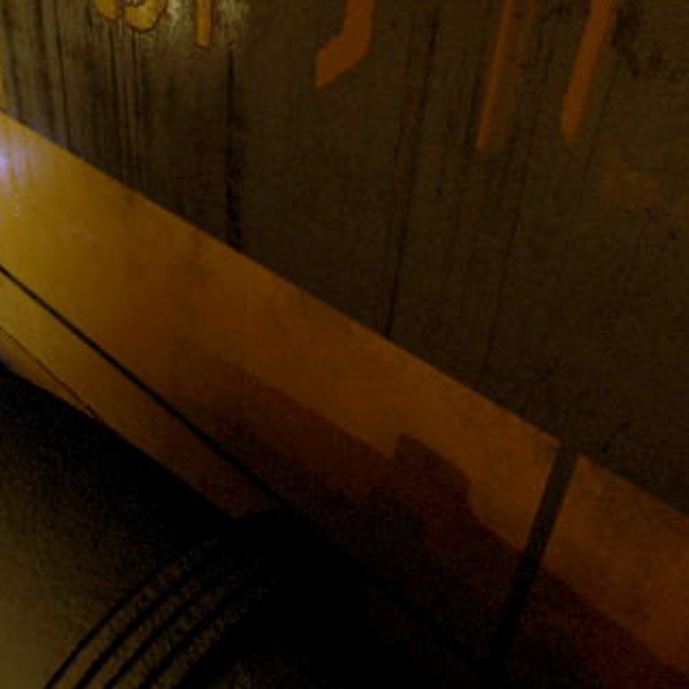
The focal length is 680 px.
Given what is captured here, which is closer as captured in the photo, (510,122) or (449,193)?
(510,122)

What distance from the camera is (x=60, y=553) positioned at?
1.70m

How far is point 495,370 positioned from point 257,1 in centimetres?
127

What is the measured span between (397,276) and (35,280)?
105 inches

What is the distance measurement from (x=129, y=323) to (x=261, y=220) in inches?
49.3

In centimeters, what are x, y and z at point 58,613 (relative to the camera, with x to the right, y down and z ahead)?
(-61, 57, 160)

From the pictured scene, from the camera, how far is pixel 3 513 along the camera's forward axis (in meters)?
1.81

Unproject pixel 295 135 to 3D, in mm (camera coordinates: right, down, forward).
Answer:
(-143, -642, 2037)

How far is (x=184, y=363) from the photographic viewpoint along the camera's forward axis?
10.0ft

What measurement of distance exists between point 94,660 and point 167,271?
1735mm

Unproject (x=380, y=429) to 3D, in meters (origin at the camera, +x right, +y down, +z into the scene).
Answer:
(0.13, 0.27, 2.30)

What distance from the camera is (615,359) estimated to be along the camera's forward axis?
1586mm

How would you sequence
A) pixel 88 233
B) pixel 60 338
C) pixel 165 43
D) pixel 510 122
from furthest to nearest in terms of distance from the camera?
pixel 60 338, pixel 88 233, pixel 165 43, pixel 510 122

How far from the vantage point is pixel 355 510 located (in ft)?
8.48

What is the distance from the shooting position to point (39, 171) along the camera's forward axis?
3342 millimetres

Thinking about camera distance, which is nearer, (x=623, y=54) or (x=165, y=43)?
(x=623, y=54)

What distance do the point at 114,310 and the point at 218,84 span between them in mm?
1499

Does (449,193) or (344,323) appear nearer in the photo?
(449,193)

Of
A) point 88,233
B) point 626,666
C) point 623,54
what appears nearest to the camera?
point 623,54

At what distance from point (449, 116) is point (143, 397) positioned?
7.75 ft

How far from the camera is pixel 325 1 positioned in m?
1.76

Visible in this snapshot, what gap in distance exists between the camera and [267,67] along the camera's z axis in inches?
79.0

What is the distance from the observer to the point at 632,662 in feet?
6.32
